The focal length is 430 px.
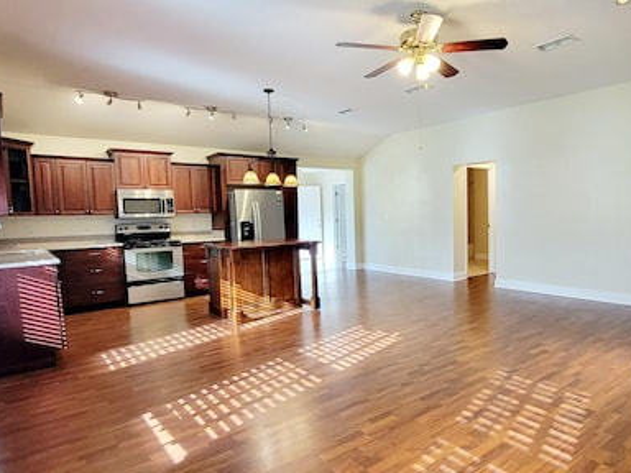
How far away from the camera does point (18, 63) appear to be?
15.4 feet

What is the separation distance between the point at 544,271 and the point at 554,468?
4478mm

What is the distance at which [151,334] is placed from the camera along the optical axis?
196 inches

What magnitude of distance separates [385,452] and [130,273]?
5.22 metres

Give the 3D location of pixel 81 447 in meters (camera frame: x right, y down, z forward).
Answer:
(-1.29, 1.19, 2.68)

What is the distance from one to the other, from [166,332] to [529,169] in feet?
17.1

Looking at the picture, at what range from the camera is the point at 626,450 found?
6.67ft

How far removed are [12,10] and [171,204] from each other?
144 inches

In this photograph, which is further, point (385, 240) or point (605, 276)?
point (385, 240)

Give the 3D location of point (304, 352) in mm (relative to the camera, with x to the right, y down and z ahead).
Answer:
(-70, 1061, 3996)

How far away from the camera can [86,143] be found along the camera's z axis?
685cm

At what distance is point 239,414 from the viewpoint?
2.89 metres

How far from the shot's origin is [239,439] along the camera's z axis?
2.59 metres

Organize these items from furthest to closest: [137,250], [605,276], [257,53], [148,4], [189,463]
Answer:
[137,250], [605,276], [257,53], [148,4], [189,463]

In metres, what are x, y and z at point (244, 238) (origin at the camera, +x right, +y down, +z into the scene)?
(-1.12, 0.04, 7.44)

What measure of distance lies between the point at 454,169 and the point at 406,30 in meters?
3.87

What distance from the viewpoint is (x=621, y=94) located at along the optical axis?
4750 mm

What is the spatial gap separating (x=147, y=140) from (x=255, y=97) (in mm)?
2340

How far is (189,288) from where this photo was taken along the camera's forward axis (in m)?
7.08

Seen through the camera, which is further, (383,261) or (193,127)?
(383,261)

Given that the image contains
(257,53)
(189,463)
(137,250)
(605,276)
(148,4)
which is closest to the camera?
(189,463)

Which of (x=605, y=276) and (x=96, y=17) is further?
(x=605, y=276)

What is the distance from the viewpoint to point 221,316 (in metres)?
5.58
